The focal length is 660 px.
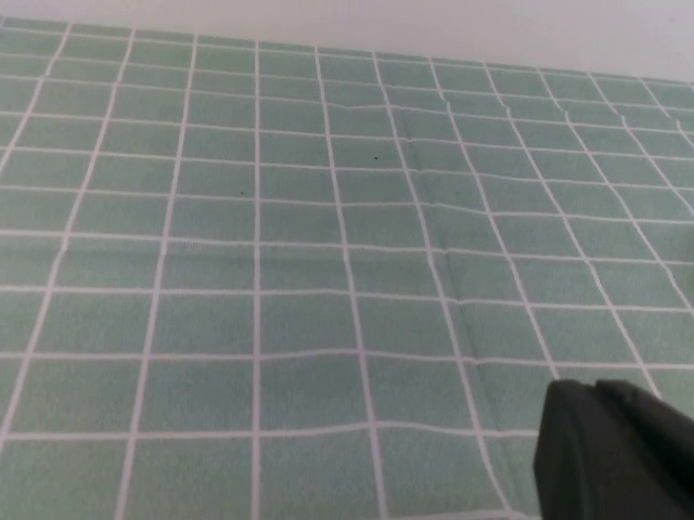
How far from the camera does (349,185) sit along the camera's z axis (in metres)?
0.42

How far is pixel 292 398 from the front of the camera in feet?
0.94

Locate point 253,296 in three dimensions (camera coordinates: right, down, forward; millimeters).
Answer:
(-48, 15, 332)

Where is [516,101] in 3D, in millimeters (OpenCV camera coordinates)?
(132, -131, 524)

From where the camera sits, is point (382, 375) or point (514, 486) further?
point (382, 375)

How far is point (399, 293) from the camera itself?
1.131 feet

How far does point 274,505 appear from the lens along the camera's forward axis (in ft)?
0.82

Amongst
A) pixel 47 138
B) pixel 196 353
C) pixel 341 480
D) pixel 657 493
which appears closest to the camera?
pixel 657 493

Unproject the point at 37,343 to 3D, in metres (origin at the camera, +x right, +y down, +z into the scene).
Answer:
(-0.138, 0.034, 0.294)

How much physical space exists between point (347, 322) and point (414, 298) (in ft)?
0.13

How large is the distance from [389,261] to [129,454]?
0.553 feet

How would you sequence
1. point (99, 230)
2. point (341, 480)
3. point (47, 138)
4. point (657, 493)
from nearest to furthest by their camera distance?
point (657, 493) < point (341, 480) < point (99, 230) < point (47, 138)

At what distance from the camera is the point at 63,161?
0.40 m

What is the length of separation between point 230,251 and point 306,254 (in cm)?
4.1

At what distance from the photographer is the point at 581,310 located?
34.7 centimetres

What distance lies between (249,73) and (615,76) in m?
0.32

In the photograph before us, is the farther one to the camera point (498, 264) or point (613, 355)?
point (498, 264)

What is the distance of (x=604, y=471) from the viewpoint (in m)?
0.08

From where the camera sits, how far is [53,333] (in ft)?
0.98

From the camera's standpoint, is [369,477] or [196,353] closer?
[369,477]

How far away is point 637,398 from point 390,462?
175mm

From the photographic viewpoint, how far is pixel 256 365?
0.981 feet

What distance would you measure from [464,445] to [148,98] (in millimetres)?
327
